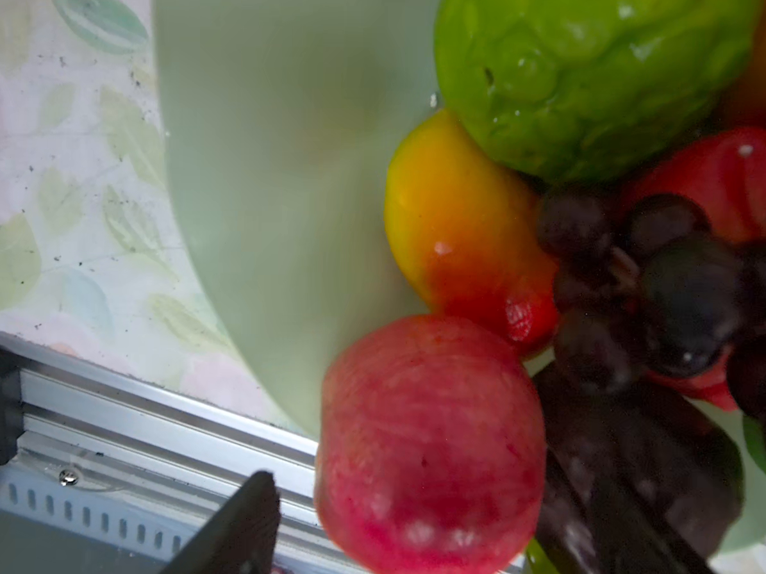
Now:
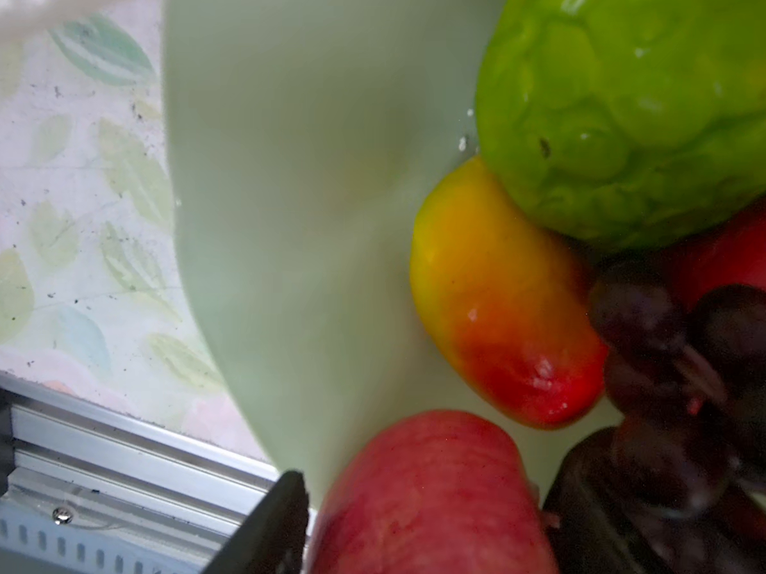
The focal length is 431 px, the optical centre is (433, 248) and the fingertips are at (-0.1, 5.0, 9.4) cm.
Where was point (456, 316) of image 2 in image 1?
[424, 249]
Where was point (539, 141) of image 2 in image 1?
[484, 70]
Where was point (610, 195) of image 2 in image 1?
[546, 116]
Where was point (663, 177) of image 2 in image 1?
[587, 92]
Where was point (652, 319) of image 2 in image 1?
[586, 227]
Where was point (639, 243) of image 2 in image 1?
[585, 174]
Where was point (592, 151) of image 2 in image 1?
[528, 75]
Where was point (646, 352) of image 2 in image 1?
[581, 257]
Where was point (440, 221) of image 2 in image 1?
[408, 163]
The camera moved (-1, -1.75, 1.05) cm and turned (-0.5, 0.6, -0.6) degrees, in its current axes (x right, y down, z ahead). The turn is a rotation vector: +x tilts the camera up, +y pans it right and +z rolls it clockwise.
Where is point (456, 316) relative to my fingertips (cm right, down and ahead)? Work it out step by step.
Match in image 1: (424, 249)
Lens distortion: small
Without the rotation = (424, 249) rotated by (0.5, -0.6, 0.6) degrees = (419, 245)
Shift in y = 245 - 316 = -71 px
Pixels from centre = 245 - 248 = -3 px
Depth = (focal length × move down - pixels from centre × move ahead) / shift = (431 × (-1.75) - (-3) × 1.05) / (-71) = (-754.25 - (-3.15)) / (-71) = -751.1 / (-71) = 10.6 cm
Right of the camera = (x - centre x) × depth / focal length = (456 - 433) × 10.6 / 431 = 0.6 cm
Down from the camera = (y - centre y) × depth / focal length = (316 - 248) × 10.6 / 431 = 1.7 cm
From the fingertips = (right, down, depth) - fingertips = (0.6, 1.7, 10.6) - (-0.1, 5.0, 9.4) = (0.7, -3.3, 1.2) cm
Would closing now pinch that exact spot? no
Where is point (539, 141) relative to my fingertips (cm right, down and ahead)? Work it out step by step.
Match in image 1: (484, 70)
Lens distortion: small
Without the rotation = (484, 70) rotated by (0.5, -0.6, 0.6) degrees = (481, 66)
Shift in y = 66 - 141 = -75 px
Pixels from centre = 66 - 248 = -182 px
Depth = (focal length × move down - pixels from centre × move ahead) / shift = (431 × (-1.75) - (-182) × 1.05) / (-75) = (-754.25 - (-191.1)) / (-75) = -563.15 / (-75) = 7.5 cm
Right of the camera = (x - centre x) × depth / focal length = (539 - 433) × 7.5 / 431 = 1.8 cm
Down from the camera = (y - centre y) × depth / focal length = (141 - 248) × 7.5 / 431 = -1.9 cm
From the fingertips = (right, down, depth) - fingertips = (1.8, -1.9, 7.5) - (-0.1, 5.0, 9.4) = (1.9, -6.9, -1.9) cm
Would closing now pinch that exact spot? no
